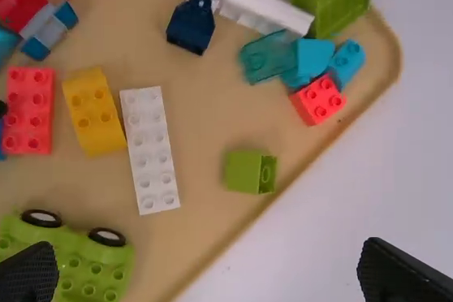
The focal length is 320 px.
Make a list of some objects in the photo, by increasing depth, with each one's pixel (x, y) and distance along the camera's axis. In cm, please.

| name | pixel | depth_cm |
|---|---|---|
| yellow lego brick | [97, 126] | 23.7 |
| white lego brick | [47, 11] | 23.7 |
| blue lego brick | [32, 47] | 23.9 |
| red lego brick | [28, 122] | 24.0 |
| blue lego brick | [65, 14] | 24.4 |
| small green lego brick | [246, 171] | 24.7 |
| blue lego brick | [269, 56] | 25.4 |
| blue lego brick | [314, 56] | 25.5 |
| white lego brick | [144, 115] | 25.5 |
| blue lego brick | [351, 57] | 26.2 |
| red lego brick | [321, 99] | 26.4 |

